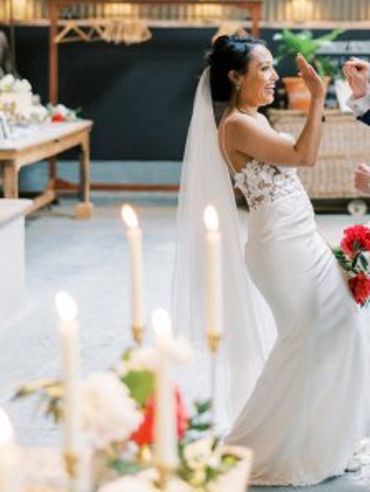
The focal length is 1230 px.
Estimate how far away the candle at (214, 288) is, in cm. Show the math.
Edges: (211, 206), (215, 353)
Real size ~ 27.1 cm
Apparent size = sqrt((215 - 211)**2 + (353 - 206)**2) = 147 px
Distance from the camera = focal length * real size / apparent size = 1230 * 27.1 / 147 = 226.8 cm
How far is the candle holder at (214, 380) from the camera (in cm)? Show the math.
Edges: (214, 331), (214, 427)
Real size ~ 17.9 cm
Apparent size = 427 - 331 = 96 px
Distance from the camera = focal length * real size / apparent size = 1230 * 17.9 / 96 = 229.3 cm
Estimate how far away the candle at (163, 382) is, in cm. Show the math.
Edges: (163, 309), (166, 474)
Real size ~ 26.6 cm
Apparent size = sqrt((166 - 163)**2 + (474 - 309)**2) = 165 px
Distance from the camera = focal length * real size / apparent size = 1230 * 26.6 / 165 = 198.3 cm
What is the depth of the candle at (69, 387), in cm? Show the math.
Edges: (66, 293), (76, 482)
Real size ~ 28.8 cm
Apparent size = sqrt((76 - 66)**2 + (482 - 293)**2) = 189 px
Distance from the camera = focal length * real size / apparent size = 1230 * 28.8 / 189 = 187.4 cm
